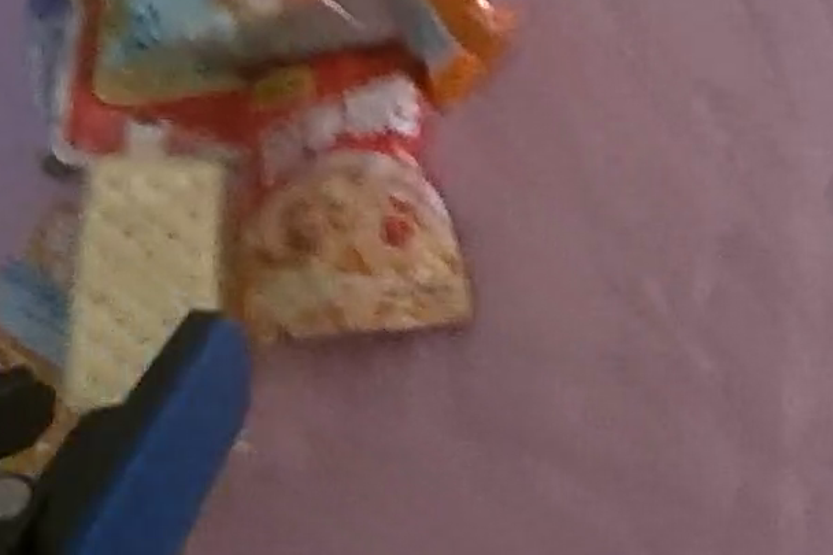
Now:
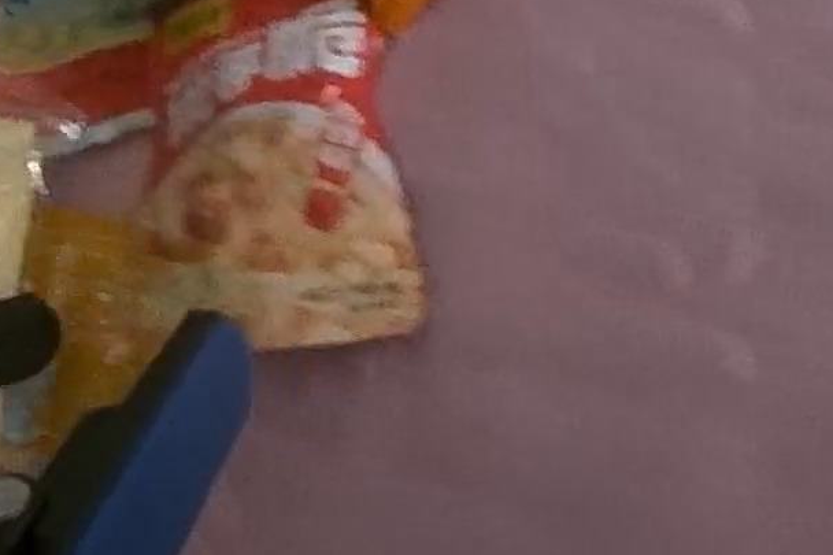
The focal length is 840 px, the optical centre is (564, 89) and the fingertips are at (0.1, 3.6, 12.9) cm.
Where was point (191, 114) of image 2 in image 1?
[285, 157]
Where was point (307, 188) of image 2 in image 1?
[383, 216]
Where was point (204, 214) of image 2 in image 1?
[304, 233]
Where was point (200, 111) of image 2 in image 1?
[294, 156]
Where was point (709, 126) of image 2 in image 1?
[687, 195]
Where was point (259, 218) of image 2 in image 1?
[347, 237]
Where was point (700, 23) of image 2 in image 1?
[686, 119]
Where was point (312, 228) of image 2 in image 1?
[388, 245]
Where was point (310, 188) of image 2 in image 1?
[385, 216]
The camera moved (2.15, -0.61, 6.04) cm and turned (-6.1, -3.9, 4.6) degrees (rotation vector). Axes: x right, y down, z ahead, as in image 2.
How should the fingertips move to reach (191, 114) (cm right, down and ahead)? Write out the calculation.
Same point in image 1: (285, 157)
Lens distortion: too large to triangulate
Estimated depth ≈ 17.4 cm
Right of the camera ≈ -8.3 cm
Down from the camera ≈ 0.6 cm
From the fingertips = (right, down, depth) - fingertips = (-8.3, 0.6, 17.4) - (0.1, 3.6, 12.9) = (-8.4, -3.0, 4.5) cm
Between the fingers? no
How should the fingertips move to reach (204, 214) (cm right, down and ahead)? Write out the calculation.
Same point in image 1: (304, 233)
Lens distortion: too large to triangulate
Estimated depth ≈ 15.9 cm
Right of the camera ≈ -7.3 cm
Down from the camera ≈ 2.6 cm
From the fingertips = (right, down, depth) - fingertips = (-7.3, 2.6, 15.9) - (0.1, 3.6, 12.9) = (-7.4, -1.0, 3.0) cm
Between the fingers? no
